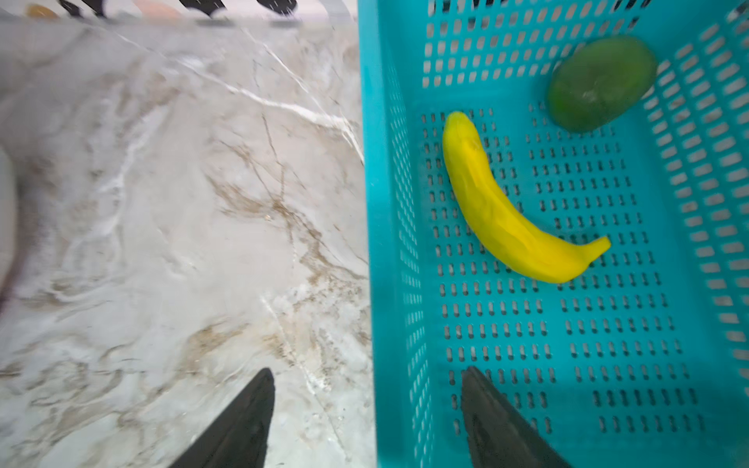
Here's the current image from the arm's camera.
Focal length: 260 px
1. Cropping away the upper part of the picture bit by bit, which of the dark green oval fruit at (600, 85) or the long yellow toy banana is the last to remain?
Options: the dark green oval fruit | the long yellow toy banana
the long yellow toy banana
2. If the gripper moved left, as seen from its wrist camera, would that carry it toward the long yellow toy banana?
Options: yes | no
no
3. Suppose the picture is drawn on a screen starting at its top row. Which shows up first, the dark green oval fruit at (600, 85) or the long yellow toy banana?
Options: the long yellow toy banana | the dark green oval fruit
the dark green oval fruit
